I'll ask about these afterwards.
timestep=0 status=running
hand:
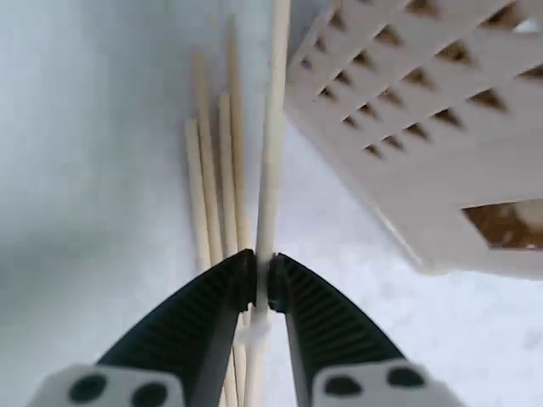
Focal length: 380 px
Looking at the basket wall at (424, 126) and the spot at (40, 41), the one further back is the spot at (40, 41).
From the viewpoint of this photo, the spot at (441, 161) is 0.136 m away.
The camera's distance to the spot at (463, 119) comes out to 0.115 m.
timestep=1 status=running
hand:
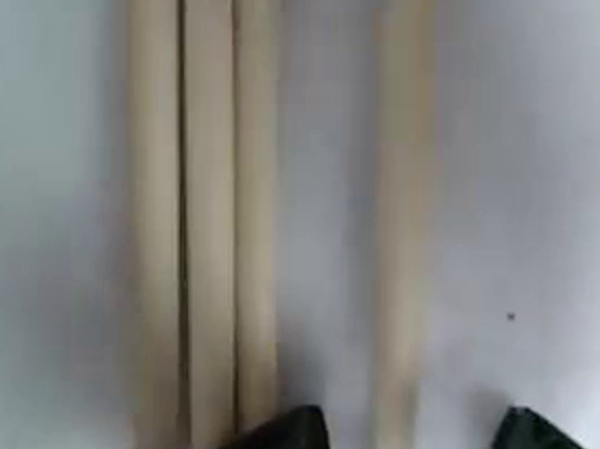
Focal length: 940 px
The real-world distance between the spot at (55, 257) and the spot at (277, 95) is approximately 0.033 m.
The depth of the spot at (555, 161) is 0.115 m.
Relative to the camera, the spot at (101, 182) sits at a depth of 0.114 m.
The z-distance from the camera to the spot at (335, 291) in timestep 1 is 0.117 m.
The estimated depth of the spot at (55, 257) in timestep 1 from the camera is 0.115 m.
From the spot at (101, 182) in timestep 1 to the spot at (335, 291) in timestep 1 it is 0.031 m.
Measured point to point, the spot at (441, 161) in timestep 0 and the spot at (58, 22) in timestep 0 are 0.170 m apart.
